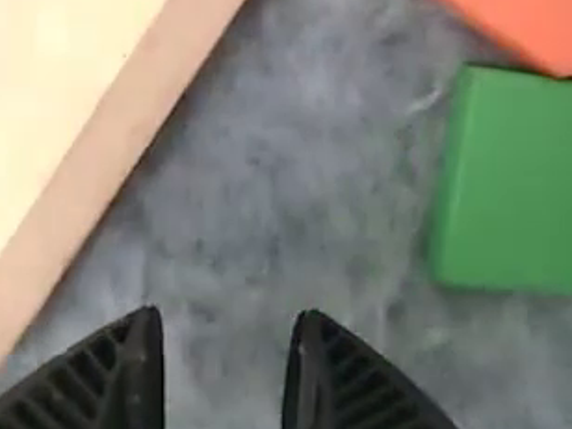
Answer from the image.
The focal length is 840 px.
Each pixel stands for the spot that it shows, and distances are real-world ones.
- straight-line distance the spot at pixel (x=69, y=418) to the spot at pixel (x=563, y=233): 0.086 m
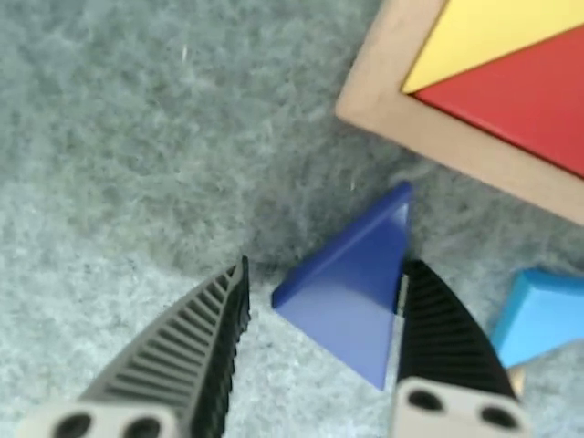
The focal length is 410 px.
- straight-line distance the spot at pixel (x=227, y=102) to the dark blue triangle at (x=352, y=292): 0.059 m
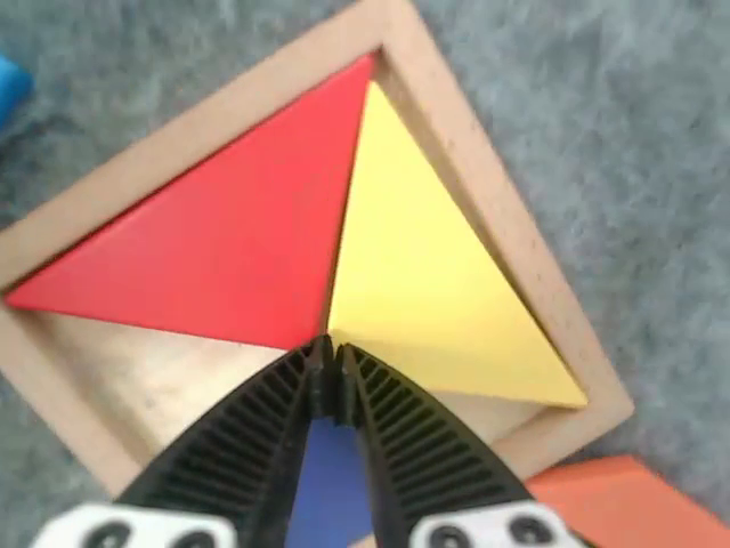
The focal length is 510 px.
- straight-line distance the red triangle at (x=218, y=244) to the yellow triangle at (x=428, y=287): 0.051 m
